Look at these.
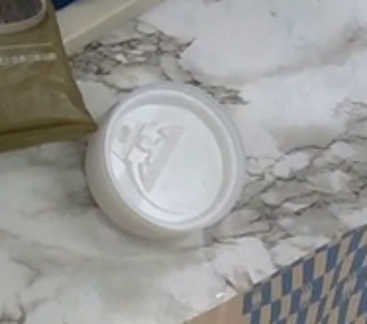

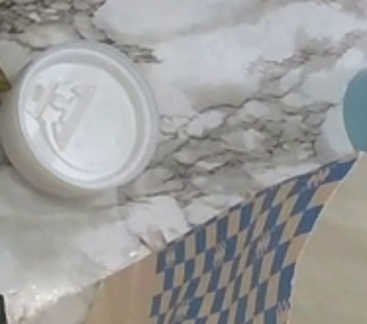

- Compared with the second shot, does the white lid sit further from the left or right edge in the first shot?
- Left.
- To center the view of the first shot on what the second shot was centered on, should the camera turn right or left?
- Right.
